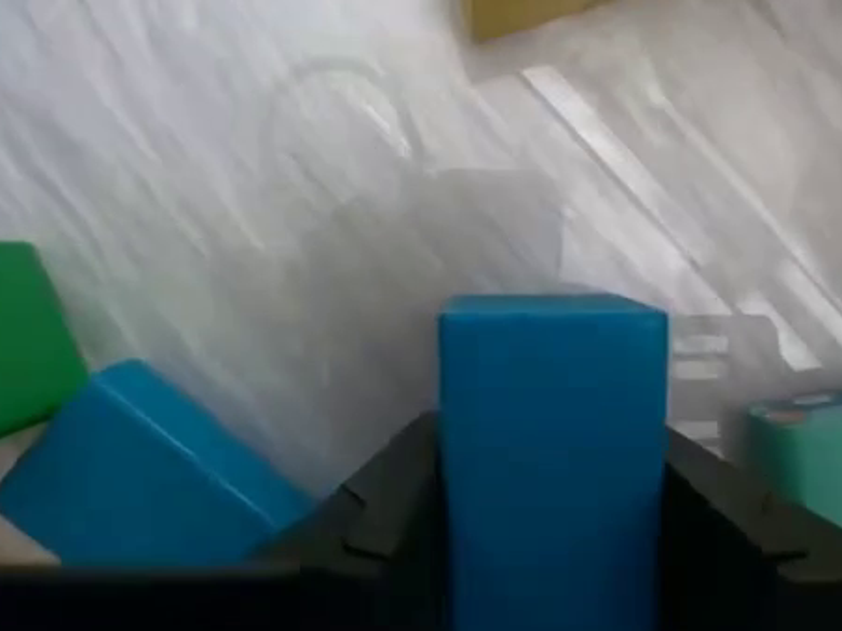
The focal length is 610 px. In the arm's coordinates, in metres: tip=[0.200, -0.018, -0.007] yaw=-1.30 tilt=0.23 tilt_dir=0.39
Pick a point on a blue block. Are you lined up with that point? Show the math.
Blue block: pixel (554, 466)
Spot straight below the gripper: (534, 439)
Gap right in the picture ≈ 0.002 m
Gap up in the picture ≈ 0.006 m (measured parallel to the ground, though from here the point appears below the landing spot)
Picture right, in the arm's axes = (cos(yaw), sin(yaw)) = (cos(-1.30), sin(-1.30)) = (0.267, -0.964)
Picture up, in the arm's axes = (-sin(yaw), cos(yaw)) = (0.964, 0.267)
Move = gap right × picture right + gap up × picture up = 0.002 × (0.267, -0.964) + 0.006 × (0.964, 0.267) = (0.006, 0.000) m
New position = tip + move = (0.200, -0.018) + (0.006, 0.000) = (0.206, -0.018) m
Distance to move = √(0.006² + 0.000²) = 0.006 m
Lined up (within 0.02 m)? 0.006 < 0.02, so yes
